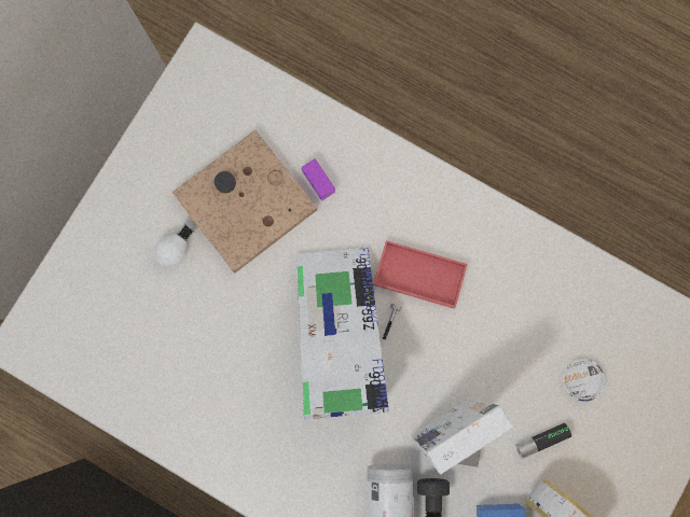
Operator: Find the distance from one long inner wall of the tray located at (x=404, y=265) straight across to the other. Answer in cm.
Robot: 5 cm
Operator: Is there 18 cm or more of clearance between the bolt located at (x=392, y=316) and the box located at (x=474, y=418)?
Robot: no
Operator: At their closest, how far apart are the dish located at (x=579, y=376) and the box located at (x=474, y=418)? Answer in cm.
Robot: 11 cm
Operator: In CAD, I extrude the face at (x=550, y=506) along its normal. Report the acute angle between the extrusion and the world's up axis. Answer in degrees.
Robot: 40 degrees
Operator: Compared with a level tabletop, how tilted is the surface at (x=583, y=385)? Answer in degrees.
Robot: 0 degrees
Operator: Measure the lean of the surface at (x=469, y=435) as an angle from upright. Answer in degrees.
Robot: 90 degrees
